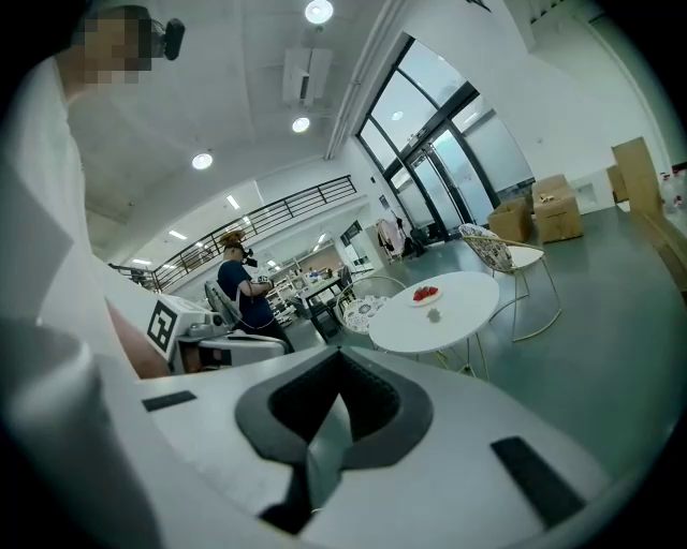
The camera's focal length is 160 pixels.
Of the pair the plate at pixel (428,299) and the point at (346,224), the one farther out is the point at (346,224).
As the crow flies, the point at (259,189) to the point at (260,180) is 0.33 m.
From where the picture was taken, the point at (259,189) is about 4.69 m away.
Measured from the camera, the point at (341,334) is 2.35 m away.
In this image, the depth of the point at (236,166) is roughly 4.04 m.
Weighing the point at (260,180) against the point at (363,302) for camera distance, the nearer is the point at (363,302).
